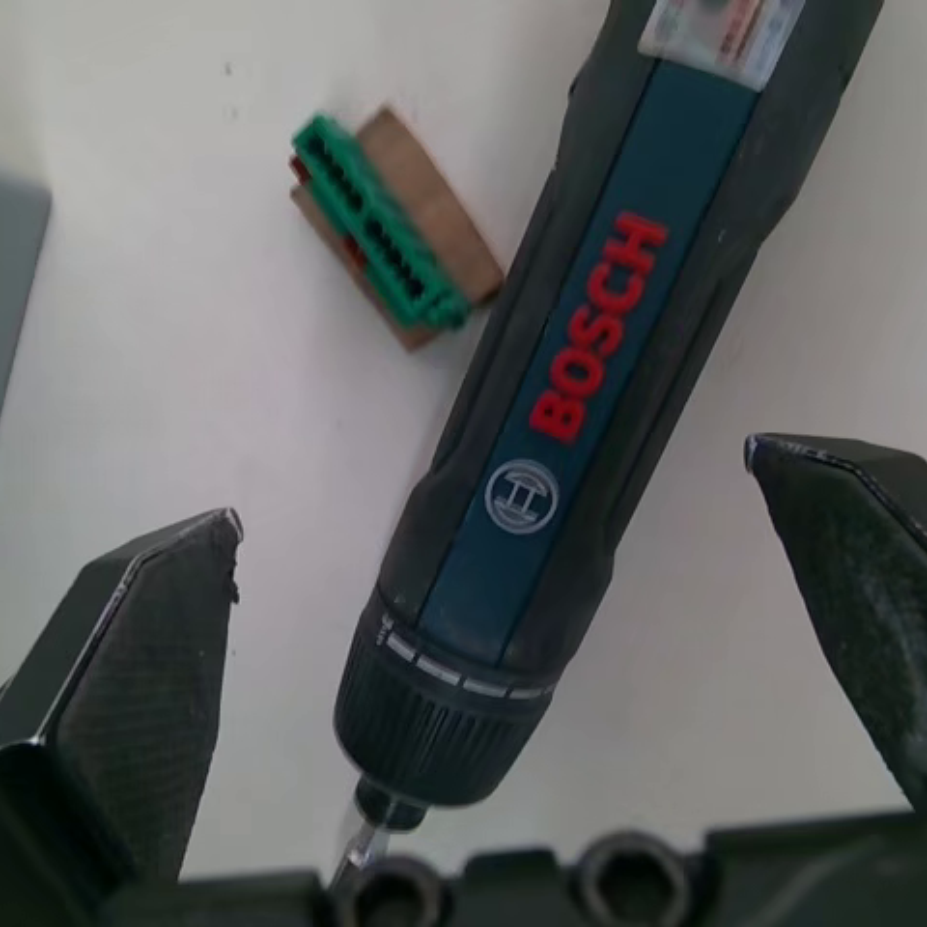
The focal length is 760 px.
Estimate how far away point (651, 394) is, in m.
0.107
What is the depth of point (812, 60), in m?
0.097
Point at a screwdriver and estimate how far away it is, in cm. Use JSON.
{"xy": [703, 101], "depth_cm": 9.9}
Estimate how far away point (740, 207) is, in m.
0.099
